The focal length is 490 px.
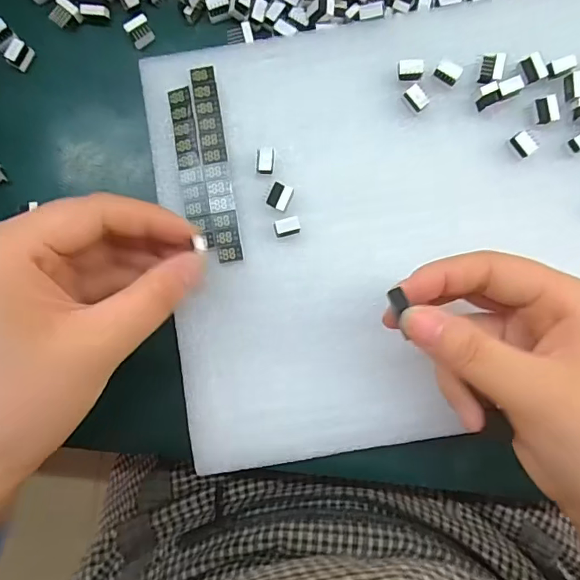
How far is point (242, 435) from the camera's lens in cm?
24.1

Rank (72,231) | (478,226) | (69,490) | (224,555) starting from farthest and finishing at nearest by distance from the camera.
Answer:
(69,490) → (224,555) → (478,226) → (72,231)

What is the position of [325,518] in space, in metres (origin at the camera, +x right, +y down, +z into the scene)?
(0.022, 0.139, 0.300)

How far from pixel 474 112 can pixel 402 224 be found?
0.218 ft

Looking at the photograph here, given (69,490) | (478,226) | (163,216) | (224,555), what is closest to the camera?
(163,216)

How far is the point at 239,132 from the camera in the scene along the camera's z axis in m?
0.250

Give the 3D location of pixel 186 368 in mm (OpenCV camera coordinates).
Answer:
(-51, 39, 246)

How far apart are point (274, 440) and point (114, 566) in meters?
0.194

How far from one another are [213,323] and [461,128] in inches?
6.18

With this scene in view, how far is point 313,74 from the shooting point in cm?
25.2

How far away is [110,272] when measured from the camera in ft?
0.702

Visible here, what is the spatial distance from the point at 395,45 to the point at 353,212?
0.086 meters

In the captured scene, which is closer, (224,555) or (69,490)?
(224,555)

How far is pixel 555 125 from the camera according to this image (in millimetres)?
244

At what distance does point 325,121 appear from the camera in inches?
9.88

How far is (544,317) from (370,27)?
16.7 cm

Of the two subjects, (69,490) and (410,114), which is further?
(69,490)

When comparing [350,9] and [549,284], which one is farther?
[350,9]

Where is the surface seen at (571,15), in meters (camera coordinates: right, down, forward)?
(0.141, -0.137, 0.247)

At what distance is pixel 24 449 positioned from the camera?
179 millimetres

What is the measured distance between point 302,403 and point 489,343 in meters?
0.099

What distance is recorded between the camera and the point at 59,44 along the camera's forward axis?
26.6cm

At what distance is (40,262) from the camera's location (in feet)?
0.560
